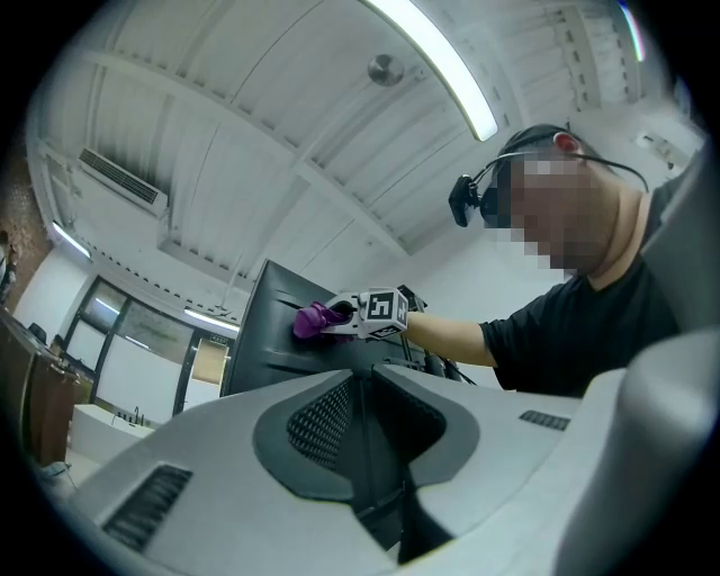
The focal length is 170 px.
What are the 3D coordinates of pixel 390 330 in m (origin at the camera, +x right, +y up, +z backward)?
(0.053, -0.080, -0.303)

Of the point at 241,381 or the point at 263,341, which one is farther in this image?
the point at 263,341

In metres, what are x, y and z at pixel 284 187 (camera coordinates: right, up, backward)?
(-0.667, 0.855, -1.255)

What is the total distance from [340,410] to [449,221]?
1.93 m

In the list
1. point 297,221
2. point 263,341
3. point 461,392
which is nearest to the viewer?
point 461,392

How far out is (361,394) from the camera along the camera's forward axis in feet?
1.16

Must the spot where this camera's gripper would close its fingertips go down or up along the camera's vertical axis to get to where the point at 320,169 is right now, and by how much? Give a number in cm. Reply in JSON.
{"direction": "up", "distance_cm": 97.3}

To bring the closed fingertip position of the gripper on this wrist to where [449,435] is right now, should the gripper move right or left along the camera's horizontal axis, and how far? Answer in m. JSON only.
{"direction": "right", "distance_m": 0.021}

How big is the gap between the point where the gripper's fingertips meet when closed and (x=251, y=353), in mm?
238

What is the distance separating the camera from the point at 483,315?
110.5 centimetres

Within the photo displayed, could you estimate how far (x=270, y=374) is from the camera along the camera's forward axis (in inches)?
9.55

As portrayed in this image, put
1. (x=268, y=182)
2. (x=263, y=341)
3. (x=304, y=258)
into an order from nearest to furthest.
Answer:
(x=263, y=341) < (x=268, y=182) < (x=304, y=258)

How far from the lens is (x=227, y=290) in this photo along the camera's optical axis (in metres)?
1.87

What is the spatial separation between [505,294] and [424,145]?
132.6 centimetres

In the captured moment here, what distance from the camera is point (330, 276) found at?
86.26 inches

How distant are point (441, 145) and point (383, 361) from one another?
1.64m

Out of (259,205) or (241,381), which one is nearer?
(241,381)

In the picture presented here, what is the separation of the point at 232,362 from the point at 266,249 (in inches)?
71.38

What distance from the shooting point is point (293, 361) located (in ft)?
0.92

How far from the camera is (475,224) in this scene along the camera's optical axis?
1.36m

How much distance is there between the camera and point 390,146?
110.2cm

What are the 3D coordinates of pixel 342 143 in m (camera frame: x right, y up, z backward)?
(-0.148, 1.091, -1.056)

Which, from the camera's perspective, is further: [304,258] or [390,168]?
[304,258]

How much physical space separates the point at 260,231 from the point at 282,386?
1.88m

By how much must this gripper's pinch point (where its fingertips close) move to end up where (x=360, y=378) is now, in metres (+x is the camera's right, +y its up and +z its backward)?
(-0.012, -0.167, -0.267)

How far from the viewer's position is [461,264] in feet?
4.46

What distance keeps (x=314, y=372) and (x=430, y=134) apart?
167.8cm
